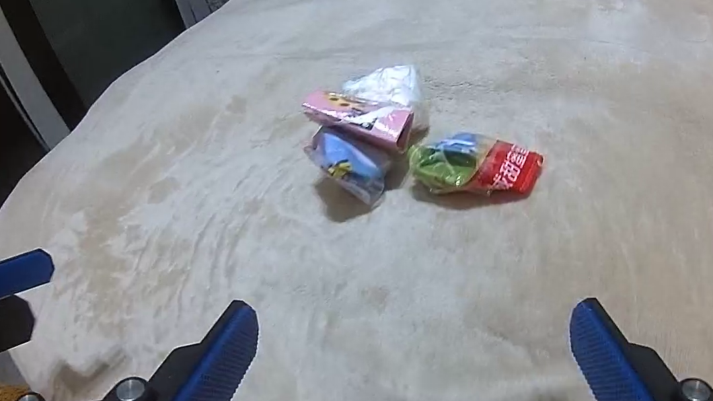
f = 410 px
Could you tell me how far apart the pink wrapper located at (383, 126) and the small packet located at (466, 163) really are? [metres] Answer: Somewhere around 0.051 metres.
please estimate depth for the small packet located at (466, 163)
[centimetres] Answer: I'd estimate 22.0 centimetres.
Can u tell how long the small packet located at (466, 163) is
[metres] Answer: That's around 0.073 metres.
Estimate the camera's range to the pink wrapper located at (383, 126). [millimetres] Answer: Depth: 230 millimetres.
